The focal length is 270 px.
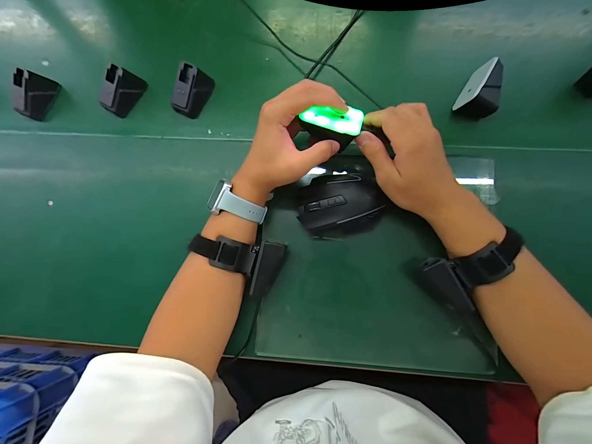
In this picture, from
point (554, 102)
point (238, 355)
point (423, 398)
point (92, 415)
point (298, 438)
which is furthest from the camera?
point (423, 398)

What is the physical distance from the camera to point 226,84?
414mm

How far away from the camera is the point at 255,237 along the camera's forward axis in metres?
0.344

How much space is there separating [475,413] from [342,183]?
0.524 metres

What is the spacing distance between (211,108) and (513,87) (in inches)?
17.51

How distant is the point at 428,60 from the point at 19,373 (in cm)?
97.1

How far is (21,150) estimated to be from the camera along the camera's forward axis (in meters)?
0.405

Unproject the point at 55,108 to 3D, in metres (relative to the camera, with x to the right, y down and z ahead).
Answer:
(-0.386, -0.183, 0.432)

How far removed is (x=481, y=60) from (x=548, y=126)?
5.83 inches

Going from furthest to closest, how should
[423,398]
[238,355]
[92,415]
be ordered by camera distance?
[423,398] > [238,355] > [92,415]

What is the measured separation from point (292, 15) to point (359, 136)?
10.51 inches

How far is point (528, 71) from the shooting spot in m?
0.377

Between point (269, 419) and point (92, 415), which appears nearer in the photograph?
point (92, 415)

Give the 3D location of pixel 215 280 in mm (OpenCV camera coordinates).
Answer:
(-91, 66, 304)

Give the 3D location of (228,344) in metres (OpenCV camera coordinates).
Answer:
(-0.086, 0.157, 0.344)

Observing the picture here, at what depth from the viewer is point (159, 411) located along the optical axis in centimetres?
22.3

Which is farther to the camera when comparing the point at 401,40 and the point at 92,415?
the point at 401,40

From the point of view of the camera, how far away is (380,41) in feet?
1.336

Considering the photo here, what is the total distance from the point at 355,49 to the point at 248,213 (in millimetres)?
305

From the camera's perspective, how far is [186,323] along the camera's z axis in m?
0.293

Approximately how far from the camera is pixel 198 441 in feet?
0.723

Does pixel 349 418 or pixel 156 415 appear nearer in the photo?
pixel 156 415

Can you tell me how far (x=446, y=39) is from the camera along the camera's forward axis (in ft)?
1.317
